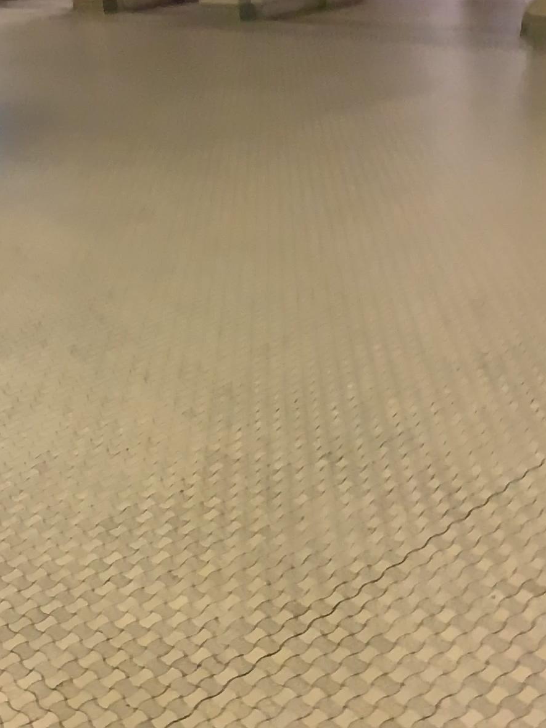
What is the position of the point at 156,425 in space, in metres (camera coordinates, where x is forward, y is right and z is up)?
(2.79, -0.33, -0.18)

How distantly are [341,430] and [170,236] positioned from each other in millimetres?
1910

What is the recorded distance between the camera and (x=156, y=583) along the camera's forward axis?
2141mm

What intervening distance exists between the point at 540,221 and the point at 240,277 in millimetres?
1363

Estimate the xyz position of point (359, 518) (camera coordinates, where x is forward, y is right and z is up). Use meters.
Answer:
(2.32, 0.21, -0.36)

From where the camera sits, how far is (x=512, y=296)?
355 cm

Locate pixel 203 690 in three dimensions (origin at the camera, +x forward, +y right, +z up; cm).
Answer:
(184, -13, -62)

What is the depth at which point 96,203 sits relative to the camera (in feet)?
15.9

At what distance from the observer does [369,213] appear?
4491mm

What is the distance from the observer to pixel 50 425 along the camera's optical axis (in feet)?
9.24

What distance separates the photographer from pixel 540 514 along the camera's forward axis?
2.31 m

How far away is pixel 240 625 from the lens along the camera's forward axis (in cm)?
201

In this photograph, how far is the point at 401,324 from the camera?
3.36 metres

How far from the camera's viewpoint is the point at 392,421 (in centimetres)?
274

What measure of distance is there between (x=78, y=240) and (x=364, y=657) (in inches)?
114
